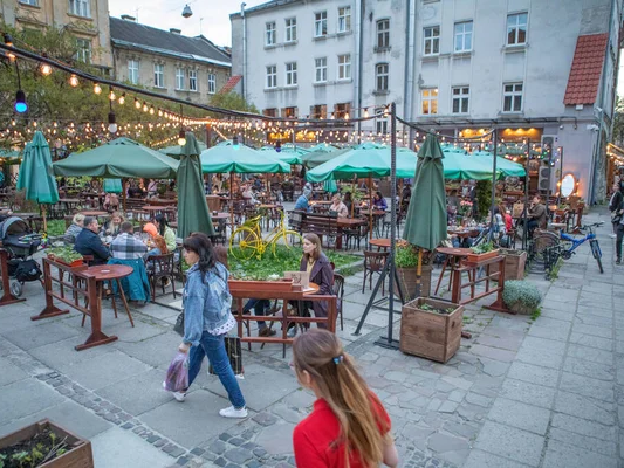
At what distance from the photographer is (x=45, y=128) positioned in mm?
17250

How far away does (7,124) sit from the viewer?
16606mm

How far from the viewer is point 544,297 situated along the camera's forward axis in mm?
8679

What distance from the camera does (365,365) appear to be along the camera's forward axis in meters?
5.59

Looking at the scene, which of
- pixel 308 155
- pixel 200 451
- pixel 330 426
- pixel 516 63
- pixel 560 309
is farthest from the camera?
pixel 516 63

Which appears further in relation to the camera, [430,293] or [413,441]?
[430,293]

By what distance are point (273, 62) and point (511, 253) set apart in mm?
26081

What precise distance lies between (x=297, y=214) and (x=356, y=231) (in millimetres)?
1829

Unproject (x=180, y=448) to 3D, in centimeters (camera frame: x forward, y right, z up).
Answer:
(388, -113, -185)

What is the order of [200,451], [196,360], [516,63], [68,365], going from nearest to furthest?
[200,451] → [196,360] → [68,365] → [516,63]

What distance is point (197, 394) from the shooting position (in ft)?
15.7

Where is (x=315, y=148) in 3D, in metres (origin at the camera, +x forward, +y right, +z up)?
(19.61, 0.14, 3.71)

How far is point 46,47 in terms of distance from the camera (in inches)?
733

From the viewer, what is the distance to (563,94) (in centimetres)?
2217

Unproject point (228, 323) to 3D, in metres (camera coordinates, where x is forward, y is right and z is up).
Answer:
(4.32, -0.80, -0.86)

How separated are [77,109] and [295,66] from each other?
16.1 metres

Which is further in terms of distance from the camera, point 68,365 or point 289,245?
point 289,245

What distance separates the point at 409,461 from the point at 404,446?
0.21m

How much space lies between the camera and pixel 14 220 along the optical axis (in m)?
8.44

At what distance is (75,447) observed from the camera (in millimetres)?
2766

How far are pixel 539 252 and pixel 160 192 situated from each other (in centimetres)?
1512

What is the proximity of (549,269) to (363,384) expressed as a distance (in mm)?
9607

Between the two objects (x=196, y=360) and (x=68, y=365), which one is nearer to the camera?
(x=196, y=360)
